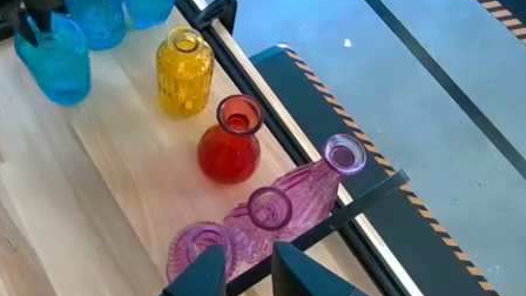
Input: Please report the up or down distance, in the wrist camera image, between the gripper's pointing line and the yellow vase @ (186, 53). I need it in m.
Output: 0.053 meters up
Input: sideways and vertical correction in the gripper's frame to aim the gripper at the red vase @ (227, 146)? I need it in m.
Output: 0.002 meters right, 0.033 meters down
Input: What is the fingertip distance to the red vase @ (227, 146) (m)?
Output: 0.275 meters
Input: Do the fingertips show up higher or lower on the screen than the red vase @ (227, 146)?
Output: lower
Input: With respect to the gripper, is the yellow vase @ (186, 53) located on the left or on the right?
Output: left
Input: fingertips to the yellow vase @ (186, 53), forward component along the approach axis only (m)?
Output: 0.305 meters
